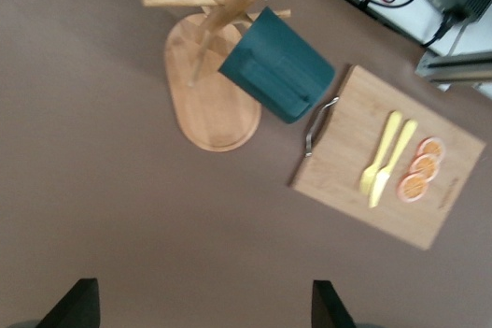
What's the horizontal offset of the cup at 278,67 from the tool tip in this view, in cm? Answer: 5.7 centimeters right
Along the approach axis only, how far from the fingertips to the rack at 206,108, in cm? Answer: 43.0 centimeters
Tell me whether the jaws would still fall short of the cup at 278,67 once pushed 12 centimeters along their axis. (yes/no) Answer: Yes
